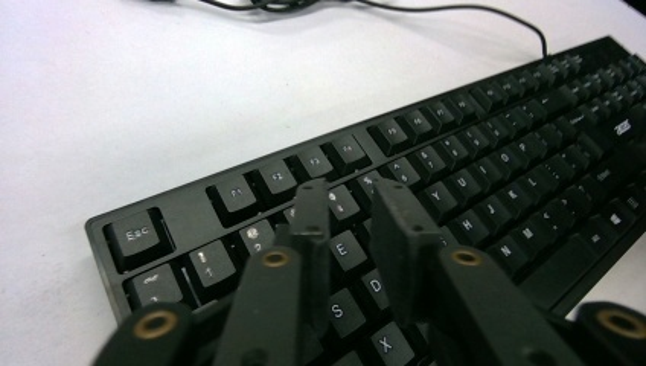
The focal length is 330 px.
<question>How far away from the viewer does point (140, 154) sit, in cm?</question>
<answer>15.5 centimeters</answer>
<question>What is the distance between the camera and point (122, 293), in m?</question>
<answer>0.109 meters</answer>
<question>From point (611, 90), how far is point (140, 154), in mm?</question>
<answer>328 millimeters</answer>
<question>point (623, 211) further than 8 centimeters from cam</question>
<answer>yes</answer>
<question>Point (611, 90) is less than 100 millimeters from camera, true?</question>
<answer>no</answer>
